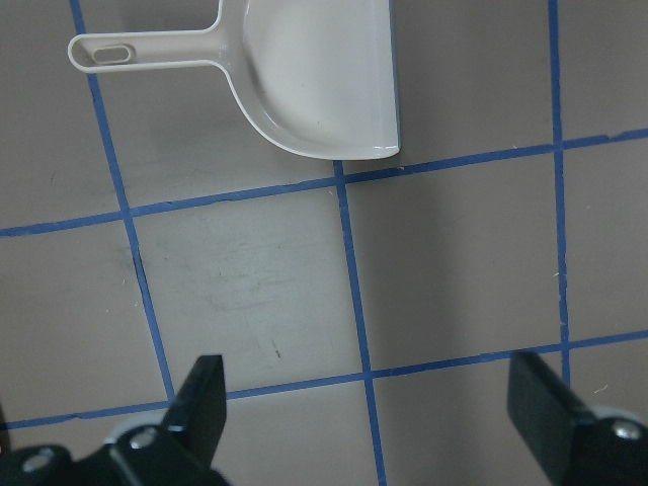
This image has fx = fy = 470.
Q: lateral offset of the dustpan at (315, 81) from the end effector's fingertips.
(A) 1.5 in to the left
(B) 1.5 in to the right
A
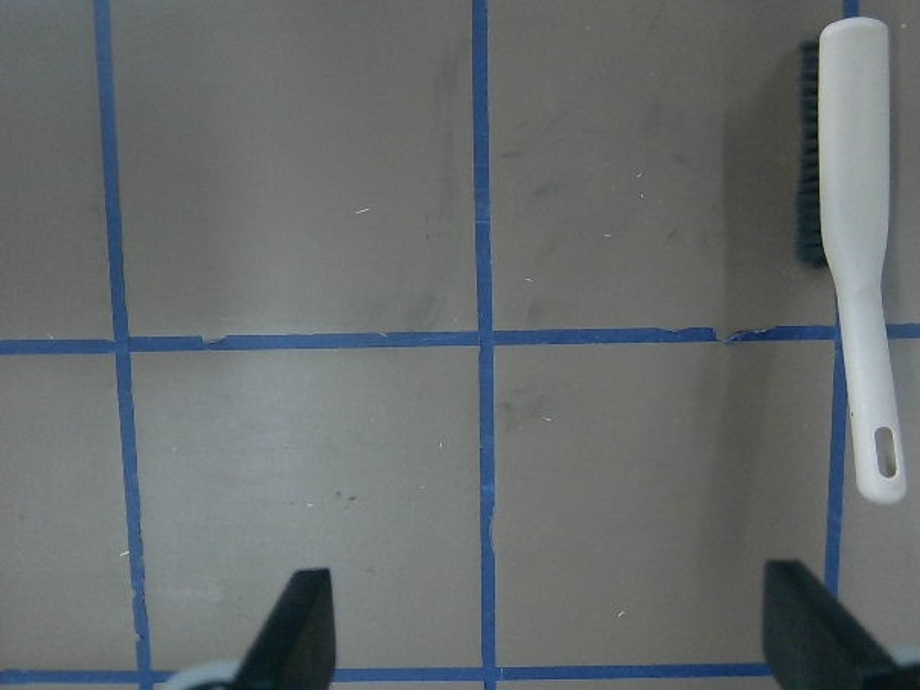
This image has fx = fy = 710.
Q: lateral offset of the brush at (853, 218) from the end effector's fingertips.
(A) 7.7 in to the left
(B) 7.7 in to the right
B
